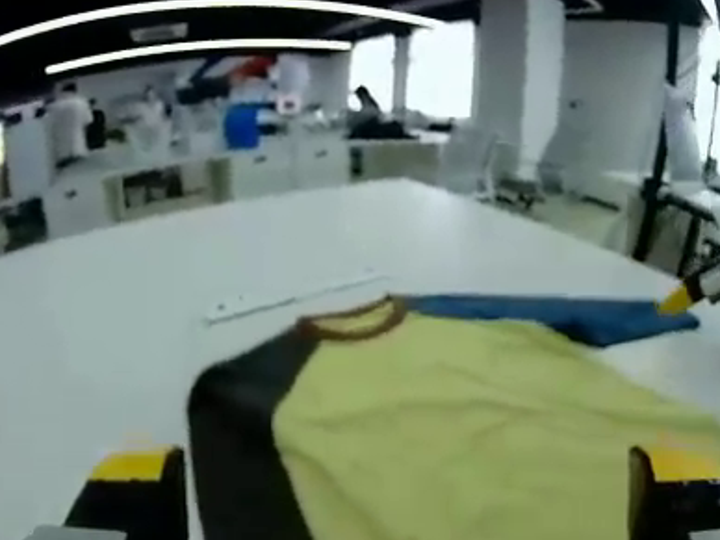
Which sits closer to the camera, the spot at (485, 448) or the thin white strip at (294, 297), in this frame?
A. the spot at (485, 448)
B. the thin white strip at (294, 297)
A.
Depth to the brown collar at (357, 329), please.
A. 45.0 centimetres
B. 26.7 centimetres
A.
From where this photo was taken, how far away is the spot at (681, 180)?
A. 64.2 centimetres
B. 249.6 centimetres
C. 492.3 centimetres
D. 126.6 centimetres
A.
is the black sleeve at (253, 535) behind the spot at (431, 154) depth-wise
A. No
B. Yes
A.
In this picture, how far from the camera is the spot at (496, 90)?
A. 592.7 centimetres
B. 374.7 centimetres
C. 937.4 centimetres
B.
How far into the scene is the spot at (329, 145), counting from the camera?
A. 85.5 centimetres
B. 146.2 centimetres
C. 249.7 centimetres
C.
